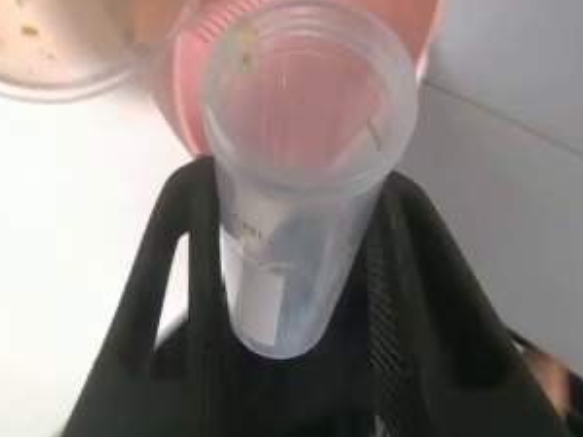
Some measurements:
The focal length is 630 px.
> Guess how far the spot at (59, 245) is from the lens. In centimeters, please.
Roughly 30.7 cm
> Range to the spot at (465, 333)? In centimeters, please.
Roughly 8.7 cm
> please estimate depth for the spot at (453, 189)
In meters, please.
Roughly 0.519 m
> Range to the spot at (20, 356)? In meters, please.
Roughly 0.328 m
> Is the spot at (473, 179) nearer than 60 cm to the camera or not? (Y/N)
Y
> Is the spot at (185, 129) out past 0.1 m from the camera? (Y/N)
Y
